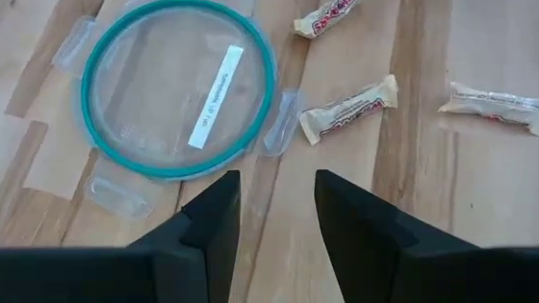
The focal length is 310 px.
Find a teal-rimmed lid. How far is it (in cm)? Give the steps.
Pixel: (175, 93)
Endpoints: (81, 88), (275, 88)
Span in the image = 275 - 81 = 194 px
Physical span ≈ 16.7 cm
Depth = focal length · physical span / span in the image = 310 · 16.7 / 194 = 26.7 cm
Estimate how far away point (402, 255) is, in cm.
5.7
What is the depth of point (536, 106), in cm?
24.8
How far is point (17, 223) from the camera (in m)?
0.25
